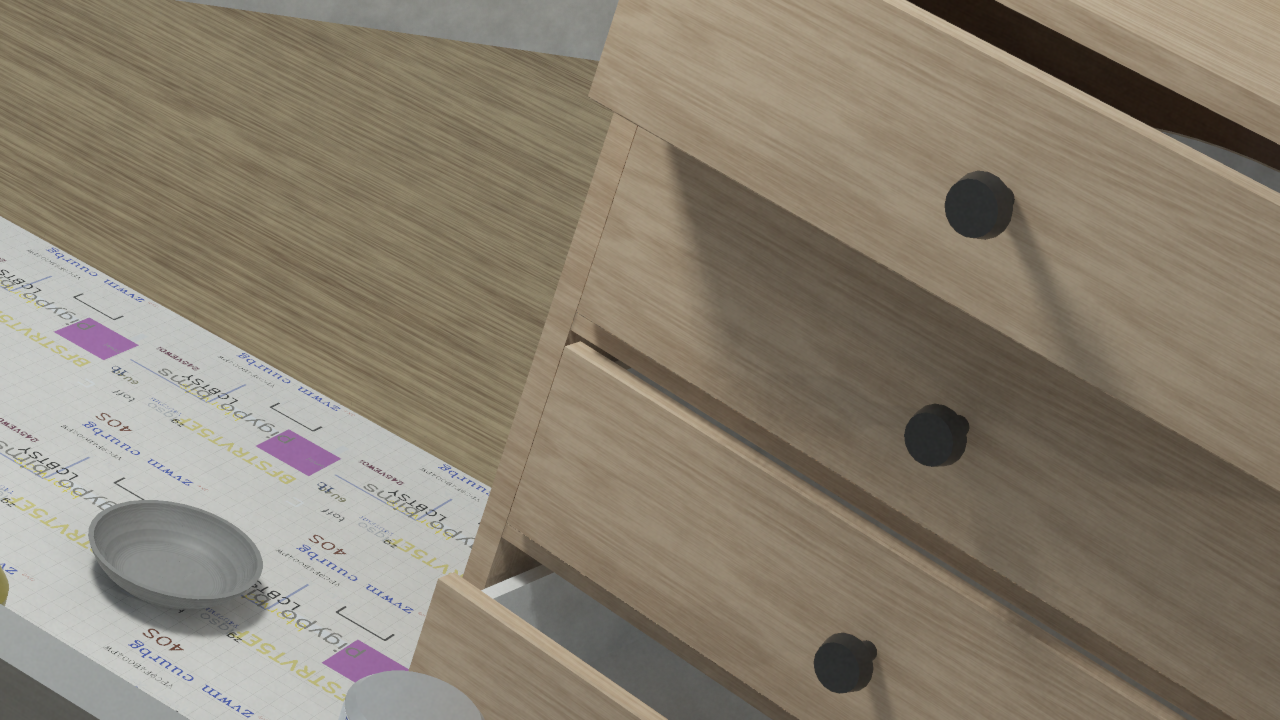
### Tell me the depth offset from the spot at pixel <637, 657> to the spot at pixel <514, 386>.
178 cm more distance.

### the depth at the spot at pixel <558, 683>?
Approximately 129 cm.

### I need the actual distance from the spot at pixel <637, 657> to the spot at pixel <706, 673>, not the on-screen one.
That's roughly 20 cm.

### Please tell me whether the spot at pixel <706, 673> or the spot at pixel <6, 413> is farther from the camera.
It's the spot at pixel <6, 413>.

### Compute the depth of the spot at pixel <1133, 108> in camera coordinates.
Depth: 131 cm.

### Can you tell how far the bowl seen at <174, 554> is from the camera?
I'd estimate 148 cm.

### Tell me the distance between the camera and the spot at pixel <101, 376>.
Maybe 164 cm.

